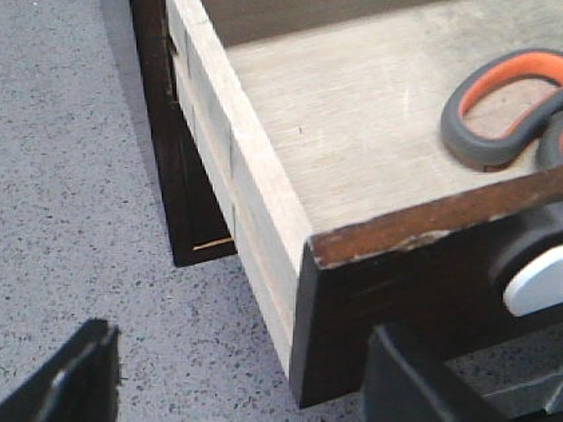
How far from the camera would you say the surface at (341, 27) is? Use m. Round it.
approx. 0.30 m

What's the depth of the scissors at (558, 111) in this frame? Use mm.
approx. 270 mm

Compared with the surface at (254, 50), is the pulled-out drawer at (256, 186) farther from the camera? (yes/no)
no

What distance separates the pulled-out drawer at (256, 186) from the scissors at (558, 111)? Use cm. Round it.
approx. 15 cm

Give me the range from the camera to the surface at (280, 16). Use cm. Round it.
approx. 30 cm

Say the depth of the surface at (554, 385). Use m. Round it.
approx. 0.33 m

